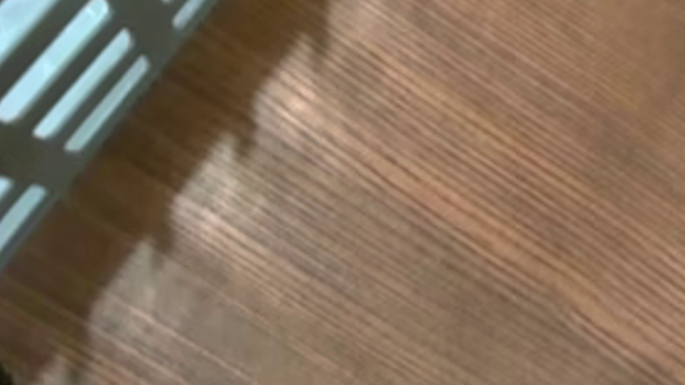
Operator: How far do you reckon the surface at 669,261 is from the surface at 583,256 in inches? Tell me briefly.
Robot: The surface at 583,256 lies at a distance from the surface at 669,261 of about 1.0 inches.
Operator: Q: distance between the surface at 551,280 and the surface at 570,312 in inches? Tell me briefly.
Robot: The surface at 551,280 and the surface at 570,312 sit about 0.4 inches from each other.
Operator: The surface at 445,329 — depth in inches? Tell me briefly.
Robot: The surface at 445,329 has a depth from the camera of 8.9 inches.
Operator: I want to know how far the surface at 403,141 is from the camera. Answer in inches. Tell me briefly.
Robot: From where the picture was taken, the surface at 403,141 is about 9.2 inches away.
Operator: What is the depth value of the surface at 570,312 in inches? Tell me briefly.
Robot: The z-distance from the camera to the surface at 570,312 is 8.9 inches.
